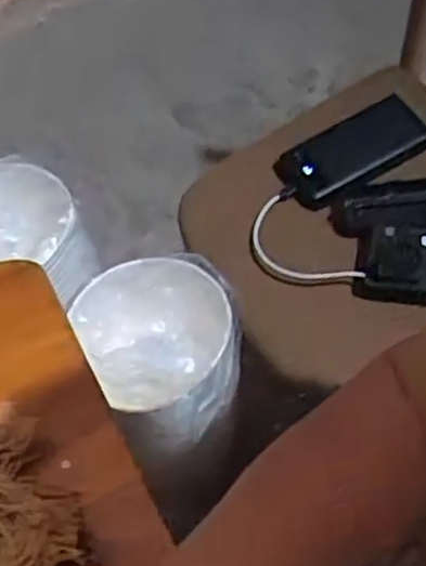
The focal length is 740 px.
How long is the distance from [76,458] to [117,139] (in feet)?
4.796

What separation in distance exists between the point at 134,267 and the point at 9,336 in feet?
1.125

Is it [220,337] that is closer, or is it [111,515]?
[111,515]

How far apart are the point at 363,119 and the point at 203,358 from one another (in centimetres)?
33.1

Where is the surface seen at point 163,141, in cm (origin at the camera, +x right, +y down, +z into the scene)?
(-11.8, -33.5, 180.4)

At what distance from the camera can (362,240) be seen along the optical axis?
778 millimetres

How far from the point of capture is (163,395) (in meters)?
0.686

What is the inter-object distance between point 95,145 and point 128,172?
104 mm

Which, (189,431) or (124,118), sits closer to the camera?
(189,431)

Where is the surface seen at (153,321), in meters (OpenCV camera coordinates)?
(-0.061, 0.040, 0.760)

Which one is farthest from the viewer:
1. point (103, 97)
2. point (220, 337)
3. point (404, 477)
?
point (103, 97)

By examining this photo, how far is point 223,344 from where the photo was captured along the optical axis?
0.713 meters

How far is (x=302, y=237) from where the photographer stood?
0.786 metres

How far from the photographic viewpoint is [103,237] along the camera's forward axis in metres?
1.305

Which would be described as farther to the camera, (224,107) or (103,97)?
(224,107)

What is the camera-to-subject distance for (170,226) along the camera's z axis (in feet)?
4.217

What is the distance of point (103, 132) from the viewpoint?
1.754m

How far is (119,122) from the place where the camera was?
1.752 metres

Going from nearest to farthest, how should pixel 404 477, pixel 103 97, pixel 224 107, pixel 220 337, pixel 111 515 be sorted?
pixel 404 477 < pixel 111 515 < pixel 220 337 < pixel 103 97 < pixel 224 107

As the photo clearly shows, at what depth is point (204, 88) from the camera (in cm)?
175.7

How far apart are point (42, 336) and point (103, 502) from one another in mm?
106

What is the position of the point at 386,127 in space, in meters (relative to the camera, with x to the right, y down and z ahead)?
(0.190, -0.170, 0.830)
